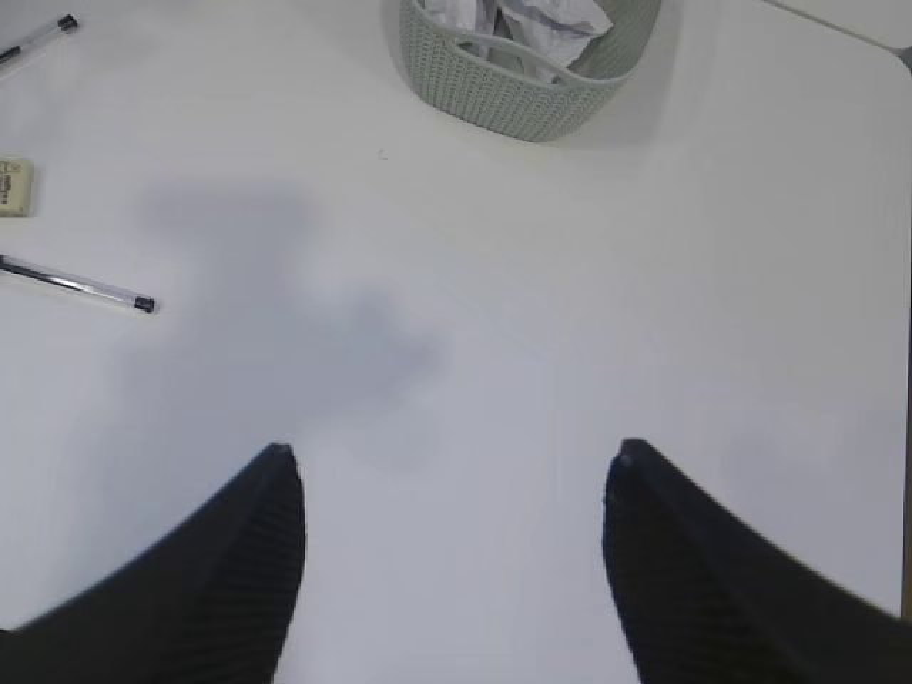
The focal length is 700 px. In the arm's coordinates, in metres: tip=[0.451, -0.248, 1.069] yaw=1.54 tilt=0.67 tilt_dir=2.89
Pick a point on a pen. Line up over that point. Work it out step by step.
Pen: pixel (77, 285)
Going straight down, the gripper lands at: (355, 474)
Offset right in the image ≈ -0.154 m
Offset up in the image ≈ 0.104 m
Image right, in the arm's axes = (cos(yaw), sin(yaw)) = (cos(1.54), sin(1.54)) = (0.031, 1.000)
Image up, in the arm's axes = (-sin(yaw), cos(yaw)) = (-1.000, 0.031)
Move = offset right * image right + offset up * image up = -0.154 * (0.031, 1.000) + 0.104 * (-1.000, 0.031) = (-0.109, -0.151) m
New position = tip + move = (0.451, -0.248) + (-0.109, -0.151) = (0.342, -0.399) m
Length of the move = sqrt((-0.109)^2 + (-0.151)^2) = 0.186 m
Lined up already (within 0.02 m)? 0.186 >= 0.02, so no
